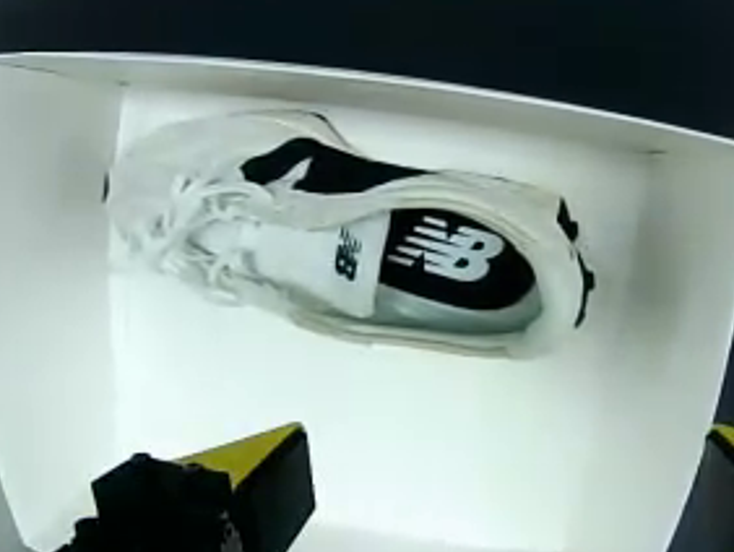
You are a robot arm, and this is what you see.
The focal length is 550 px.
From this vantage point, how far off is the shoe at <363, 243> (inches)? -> Around 10.0 inches.
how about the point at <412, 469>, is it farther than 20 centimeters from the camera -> yes
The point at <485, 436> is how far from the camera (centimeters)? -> It's about 34.8 centimeters away.
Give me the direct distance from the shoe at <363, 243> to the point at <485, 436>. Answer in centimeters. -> Roughly 17.1 centimeters.
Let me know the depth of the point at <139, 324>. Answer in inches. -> It's roughly 15.6 inches from the lens.
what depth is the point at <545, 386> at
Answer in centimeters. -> Somewhere near 33.3 centimeters.
